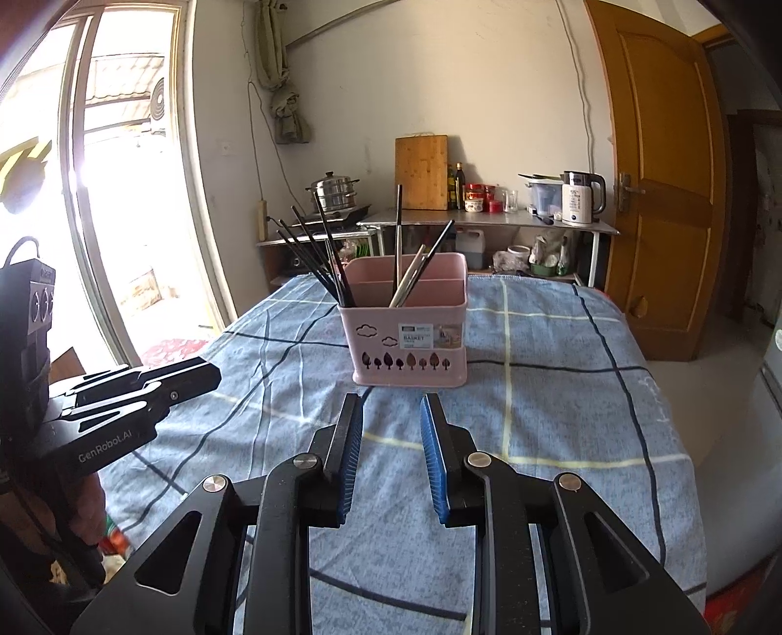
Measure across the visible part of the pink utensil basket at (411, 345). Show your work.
Real span ~ 14.0 cm
Edges: (342, 320), (465, 320)
Span in pixels = 465 - 342 = 123 px
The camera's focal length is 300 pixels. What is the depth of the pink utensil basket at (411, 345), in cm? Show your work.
Depth = focal length * real span / span in pixels = 300 * 14.0 / 123 = 34.1 cm
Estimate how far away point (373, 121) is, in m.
1.49
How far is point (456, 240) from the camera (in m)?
1.58
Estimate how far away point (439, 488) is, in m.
0.08
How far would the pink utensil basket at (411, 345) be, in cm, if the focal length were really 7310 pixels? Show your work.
Depth = focal length * real span / span in pixels = 7310 * 14.0 / 123 = 832.0 cm
